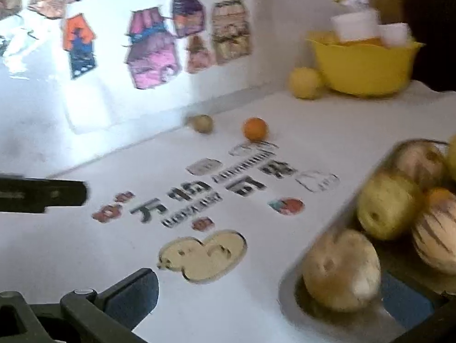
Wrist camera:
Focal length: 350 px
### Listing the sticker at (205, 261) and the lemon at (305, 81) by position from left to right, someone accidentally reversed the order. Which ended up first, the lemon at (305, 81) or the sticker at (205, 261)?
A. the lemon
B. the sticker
A. the lemon

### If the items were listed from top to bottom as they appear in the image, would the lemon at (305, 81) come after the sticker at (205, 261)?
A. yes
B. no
B. no

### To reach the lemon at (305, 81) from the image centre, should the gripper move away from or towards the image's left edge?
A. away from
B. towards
A. away from

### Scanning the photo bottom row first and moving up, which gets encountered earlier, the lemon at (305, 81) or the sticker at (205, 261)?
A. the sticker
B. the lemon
A. the sticker

